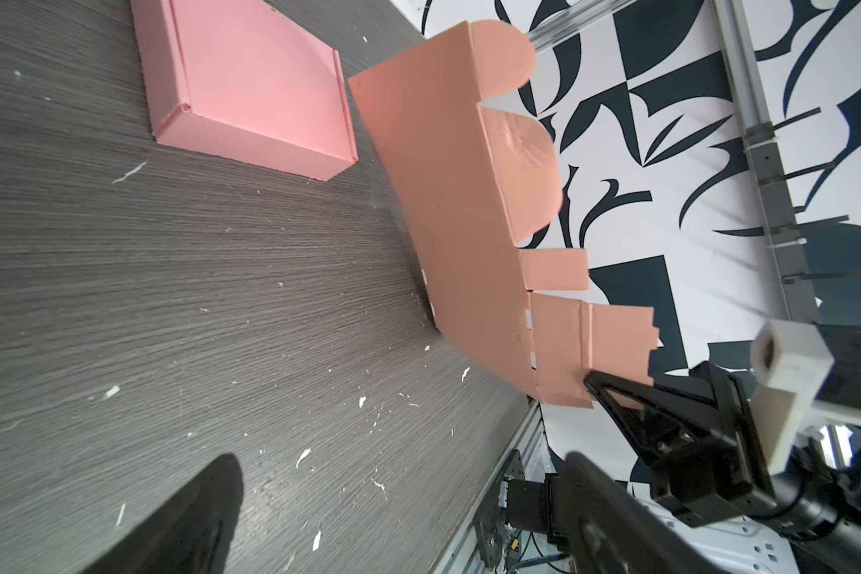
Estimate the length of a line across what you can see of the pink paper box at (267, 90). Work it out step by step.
Physical size ~ 15.7 cm
Endpoints: (146, 90), (344, 90)
Apparent size = 344 - 146 = 198 px
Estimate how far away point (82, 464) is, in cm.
16.0
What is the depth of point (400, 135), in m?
0.299
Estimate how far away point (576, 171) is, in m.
0.708
